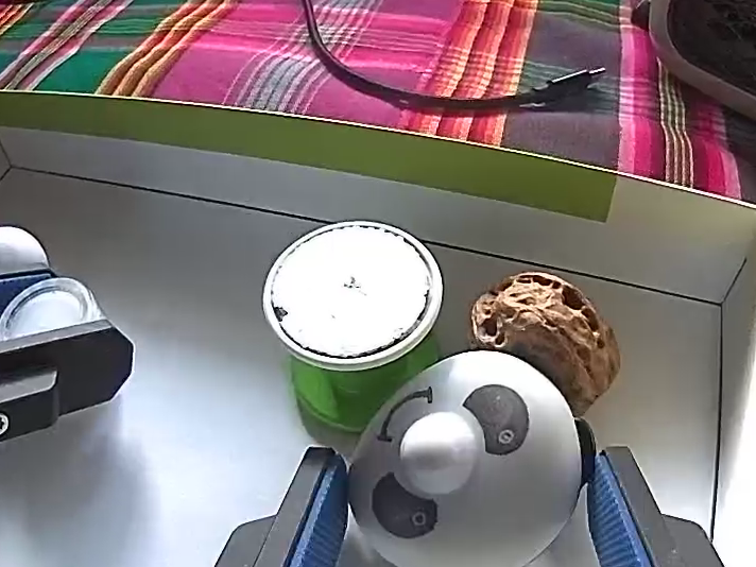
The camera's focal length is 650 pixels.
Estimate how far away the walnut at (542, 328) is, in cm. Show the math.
Physical size ~ 3.1 cm
Edges: (488, 291), (615, 379)
Size in pixels = sqrt((615 - 488)**2 + (379 - 291)**2) = 155 px
Depth = focal length * physical size / size in pixels = 650 * 3.1 / 155 = 13.0 cm
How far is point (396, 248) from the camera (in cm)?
12.7
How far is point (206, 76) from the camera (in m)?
0.215
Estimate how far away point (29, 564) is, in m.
0.112
